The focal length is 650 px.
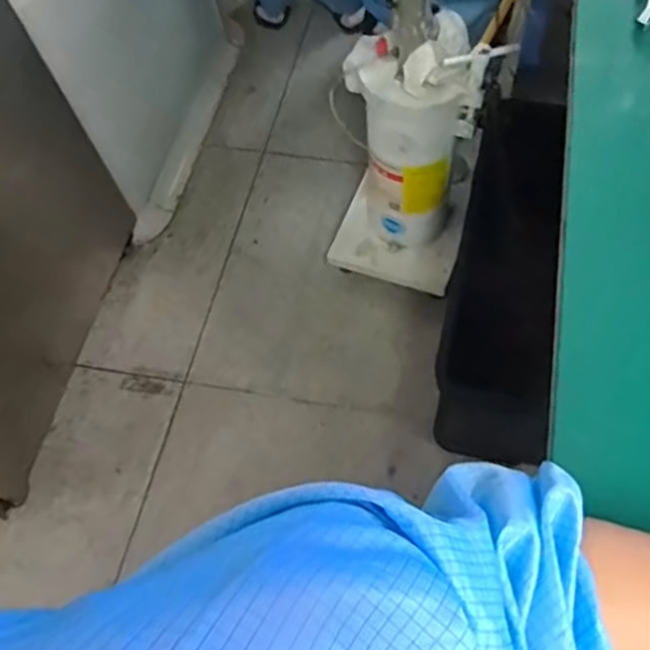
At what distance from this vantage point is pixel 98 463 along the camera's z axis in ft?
4.122

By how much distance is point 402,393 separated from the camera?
119.9 cm

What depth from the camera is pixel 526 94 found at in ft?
4.224

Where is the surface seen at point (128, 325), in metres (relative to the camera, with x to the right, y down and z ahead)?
(-0.397, -0.001, 1.383)

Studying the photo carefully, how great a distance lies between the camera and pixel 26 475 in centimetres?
120.8

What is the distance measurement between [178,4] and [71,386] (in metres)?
0.890

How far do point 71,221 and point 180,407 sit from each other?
1.301ft

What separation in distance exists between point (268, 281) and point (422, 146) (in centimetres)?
47.8

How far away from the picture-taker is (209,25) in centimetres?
163.4

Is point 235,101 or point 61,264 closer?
point 61,264

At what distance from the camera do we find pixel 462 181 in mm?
1317

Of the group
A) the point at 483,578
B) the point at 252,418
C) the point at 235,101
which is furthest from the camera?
the point at 235,101

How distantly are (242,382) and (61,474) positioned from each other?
36.1cm

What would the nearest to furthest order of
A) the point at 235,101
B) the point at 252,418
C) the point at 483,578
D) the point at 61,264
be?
the point at 483,578 → the point at 61,264 → the point at 252,418 → the point at 235,101

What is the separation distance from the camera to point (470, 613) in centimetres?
26.5

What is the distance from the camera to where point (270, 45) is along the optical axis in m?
1.782

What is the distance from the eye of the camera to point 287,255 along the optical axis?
1.424 metres

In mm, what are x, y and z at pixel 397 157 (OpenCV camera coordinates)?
(127, -287, 1098)

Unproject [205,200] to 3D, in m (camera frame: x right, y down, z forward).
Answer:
(-0.264, -0.285, 1.509)

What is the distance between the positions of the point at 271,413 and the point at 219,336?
0.664ft

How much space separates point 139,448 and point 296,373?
324 millimetres

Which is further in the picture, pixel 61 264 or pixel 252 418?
pixel 252 418
